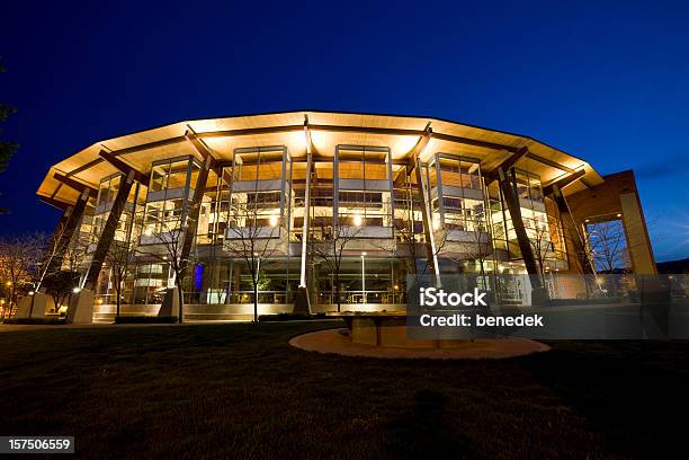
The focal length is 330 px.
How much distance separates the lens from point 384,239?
31.0 meters

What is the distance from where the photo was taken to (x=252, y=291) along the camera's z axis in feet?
104

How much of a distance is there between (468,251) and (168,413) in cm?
3212

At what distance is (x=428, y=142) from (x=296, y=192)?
15109 mm

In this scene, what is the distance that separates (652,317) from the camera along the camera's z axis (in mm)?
12070

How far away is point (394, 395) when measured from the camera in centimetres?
504

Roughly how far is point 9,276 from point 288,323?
36939 millimetres

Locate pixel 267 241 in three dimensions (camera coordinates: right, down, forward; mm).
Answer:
(-7006, 1074, 29781)

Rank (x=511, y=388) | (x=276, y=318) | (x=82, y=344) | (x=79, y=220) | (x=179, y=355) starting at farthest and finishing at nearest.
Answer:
(x=79, y=220), (x=276, y=318), (x=82, y=344), (x=179, y=355), (x=511, y=388)

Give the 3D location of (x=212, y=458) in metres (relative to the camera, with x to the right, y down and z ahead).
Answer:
(-1.26, 2.17, 3.12)

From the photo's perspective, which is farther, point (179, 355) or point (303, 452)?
point (179, 355)

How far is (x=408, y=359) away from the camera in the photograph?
7621 millimetres

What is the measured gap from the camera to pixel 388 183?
33156mm

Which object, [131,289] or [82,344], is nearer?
[82,344]

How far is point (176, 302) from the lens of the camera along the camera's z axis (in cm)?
2509

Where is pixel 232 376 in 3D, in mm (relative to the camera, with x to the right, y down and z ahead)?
(-2169, 2823, 6348)

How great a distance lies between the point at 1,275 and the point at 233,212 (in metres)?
26.6

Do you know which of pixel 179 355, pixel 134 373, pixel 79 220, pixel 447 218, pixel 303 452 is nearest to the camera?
pixel 303 452

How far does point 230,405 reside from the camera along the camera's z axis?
4648mm

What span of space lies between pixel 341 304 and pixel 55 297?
36.8 m

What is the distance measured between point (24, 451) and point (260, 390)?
2.77 metres

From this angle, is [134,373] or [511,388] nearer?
[511,388]

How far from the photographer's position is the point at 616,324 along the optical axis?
15.4 meters
